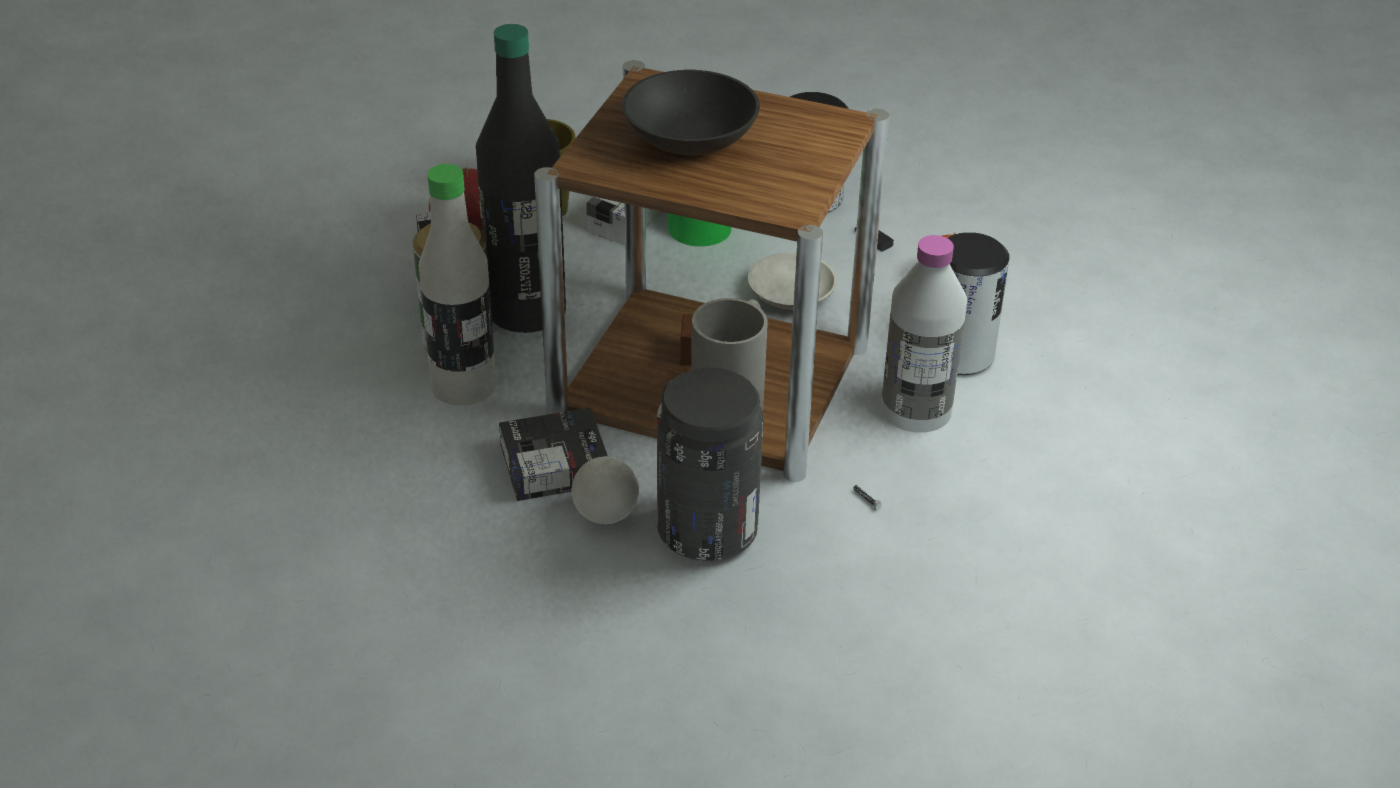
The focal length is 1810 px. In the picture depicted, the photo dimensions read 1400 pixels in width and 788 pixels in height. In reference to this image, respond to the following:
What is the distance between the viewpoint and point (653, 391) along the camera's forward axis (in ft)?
5.426

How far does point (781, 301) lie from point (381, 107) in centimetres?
57.0

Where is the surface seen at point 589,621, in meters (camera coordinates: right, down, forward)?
(-0.088, 0.182, 1.450)

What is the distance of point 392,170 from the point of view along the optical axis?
1.952 metres

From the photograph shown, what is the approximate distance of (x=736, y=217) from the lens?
4.727 feet

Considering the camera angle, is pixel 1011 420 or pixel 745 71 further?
pixel 745 71

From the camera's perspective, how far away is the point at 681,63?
2.139m

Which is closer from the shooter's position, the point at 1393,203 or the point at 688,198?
the point at 688,198

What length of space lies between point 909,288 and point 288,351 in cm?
59.1

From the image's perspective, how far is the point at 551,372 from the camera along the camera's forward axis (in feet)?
5.263

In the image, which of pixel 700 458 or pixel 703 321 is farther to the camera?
pixel 703 321

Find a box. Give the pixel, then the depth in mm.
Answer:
[549,451], 1564 mm

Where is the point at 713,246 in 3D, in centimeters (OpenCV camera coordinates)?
(1.4, -15.1, 185.2)

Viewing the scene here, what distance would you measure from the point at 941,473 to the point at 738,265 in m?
0.354

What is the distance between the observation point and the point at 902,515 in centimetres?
155.0

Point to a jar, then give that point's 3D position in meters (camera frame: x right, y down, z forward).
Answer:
(709,464), at (0.007, 0.056, 1.428)

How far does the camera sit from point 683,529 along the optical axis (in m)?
1.480

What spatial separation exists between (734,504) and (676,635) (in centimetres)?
11.5

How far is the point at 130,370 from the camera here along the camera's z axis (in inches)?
66.33
